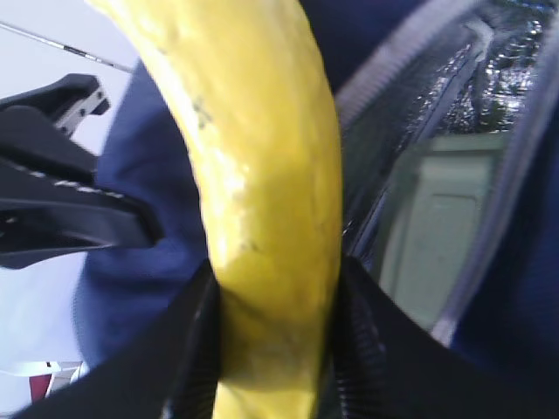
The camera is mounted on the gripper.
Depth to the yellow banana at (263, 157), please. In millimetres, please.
82 millimetres

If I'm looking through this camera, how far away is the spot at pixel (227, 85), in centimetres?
7.9 centimetres

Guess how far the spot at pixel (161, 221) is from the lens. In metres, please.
0.177 metres

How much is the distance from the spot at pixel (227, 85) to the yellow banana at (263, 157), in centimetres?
1.5 centimetres

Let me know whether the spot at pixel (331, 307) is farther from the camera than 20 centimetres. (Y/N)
N

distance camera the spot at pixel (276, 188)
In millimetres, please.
84 millimetres

